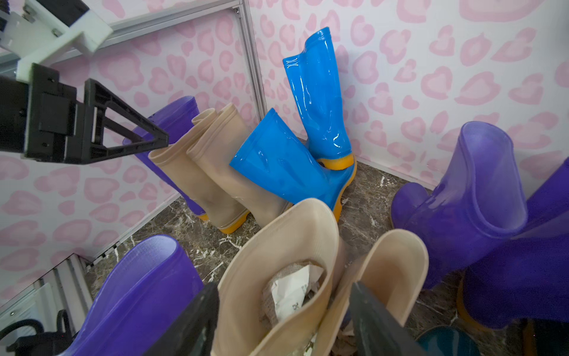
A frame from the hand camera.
Is the glossy translucent purple rubber boot near [151, 286] less than 300mm from the gripper's fingertips? Answer yes or no.
Yes.
What forward advance puts the fingertips level with the purple rain boot near [473, 213]?
103mm.
hmm, the beige boot near [226, 213]... left of my hand or right?
Left.
Test item: indicate whether the purple rain boot near [473, 213] is located left or right of the gripper.
Right.
